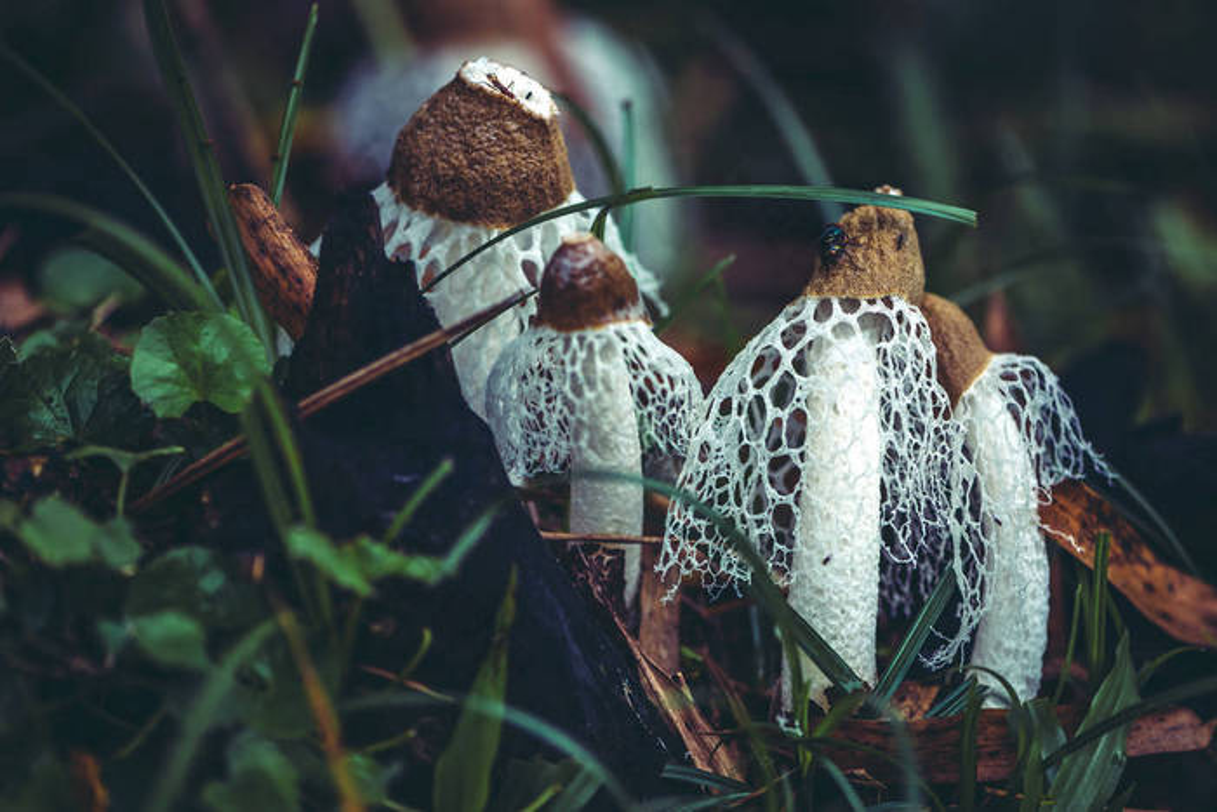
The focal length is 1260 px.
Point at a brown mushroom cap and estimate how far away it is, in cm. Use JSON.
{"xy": [480, 155], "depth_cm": 34.6}
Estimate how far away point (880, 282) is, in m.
0.327
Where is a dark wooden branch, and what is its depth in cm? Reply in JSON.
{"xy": [1004, 745], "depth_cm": 32.1}
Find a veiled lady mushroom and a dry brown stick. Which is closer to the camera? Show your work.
Veiled lady mushroom: at (830, 444), depth ≈ 33.3 cm
Dry brown stick: at (332, 395), depth ≈ 29.7 cm
Compare the depths: 29.7 < 33.3
Closer: dry brown stick
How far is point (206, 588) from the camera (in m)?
0.257
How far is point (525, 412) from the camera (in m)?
0.345
